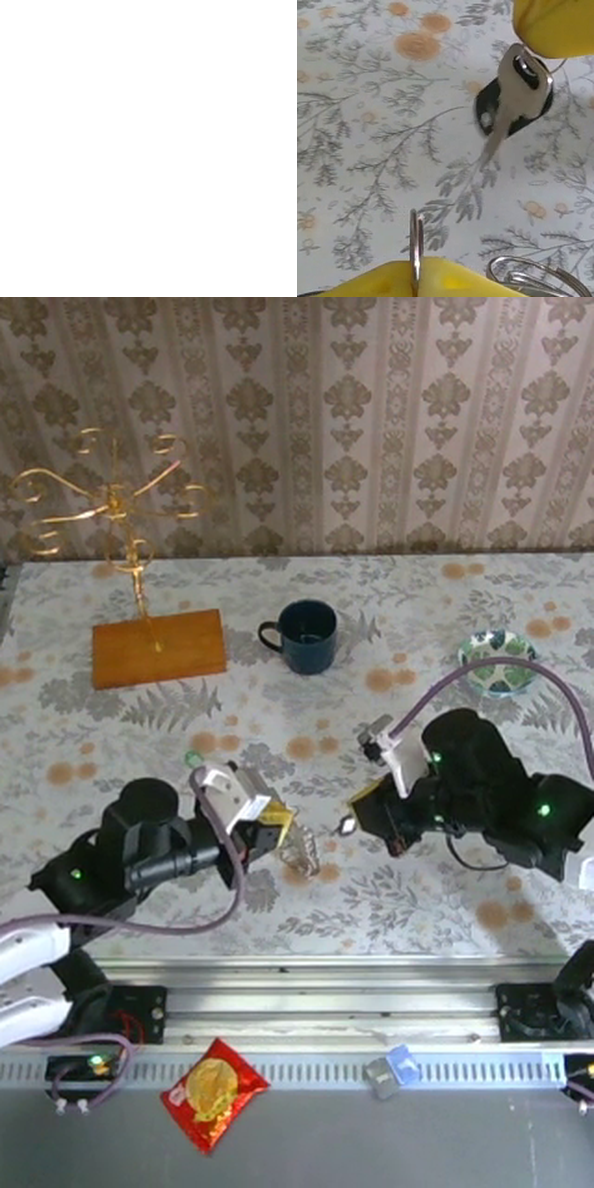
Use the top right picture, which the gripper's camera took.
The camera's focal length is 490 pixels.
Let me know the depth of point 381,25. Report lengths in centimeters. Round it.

43cm.

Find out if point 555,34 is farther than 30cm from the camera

No.

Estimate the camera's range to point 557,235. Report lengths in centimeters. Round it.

32cm.

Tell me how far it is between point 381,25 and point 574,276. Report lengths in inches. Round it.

10in.

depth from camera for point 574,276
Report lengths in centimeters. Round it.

31cm.

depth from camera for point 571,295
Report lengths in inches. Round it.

12in.

